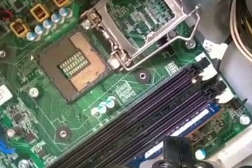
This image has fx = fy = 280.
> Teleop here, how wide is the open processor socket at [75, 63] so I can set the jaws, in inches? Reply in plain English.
I'd estimate 1.6 inches.
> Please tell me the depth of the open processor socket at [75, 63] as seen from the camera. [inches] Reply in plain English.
Maybe 8.2 inches.
